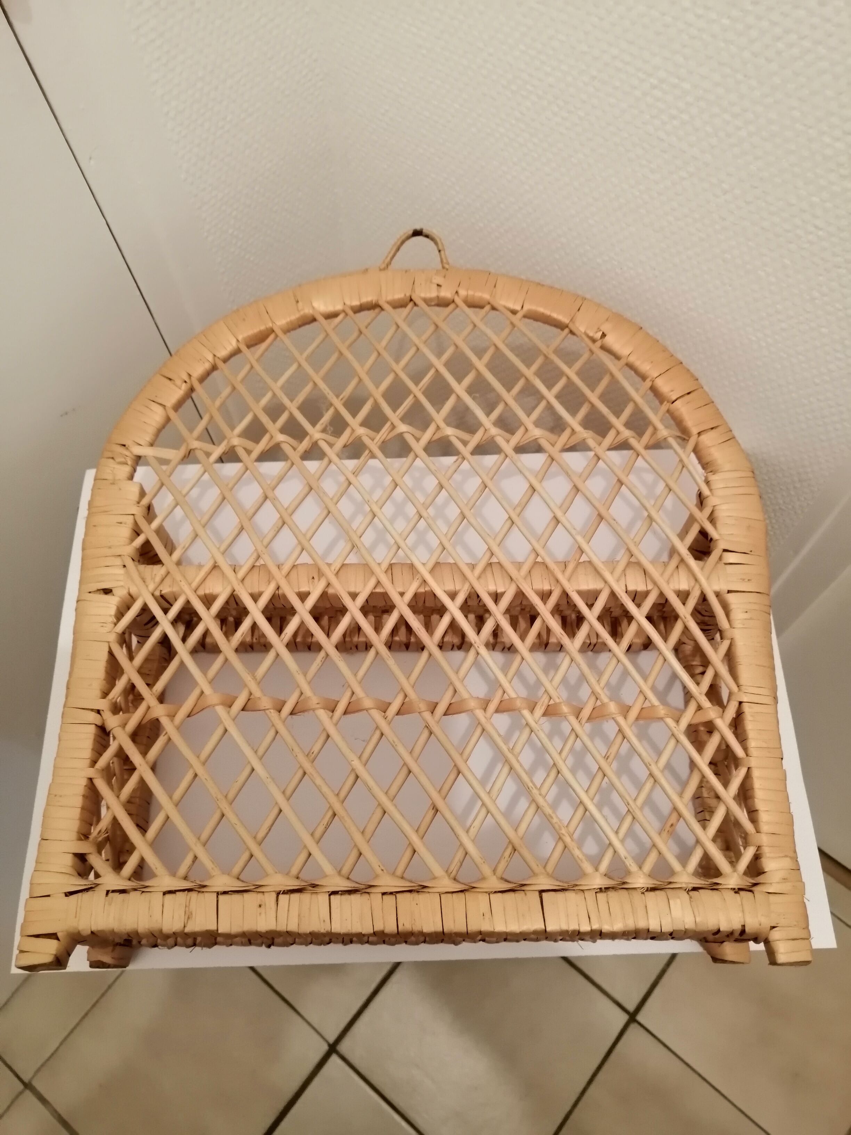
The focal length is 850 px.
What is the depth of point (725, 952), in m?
0.59
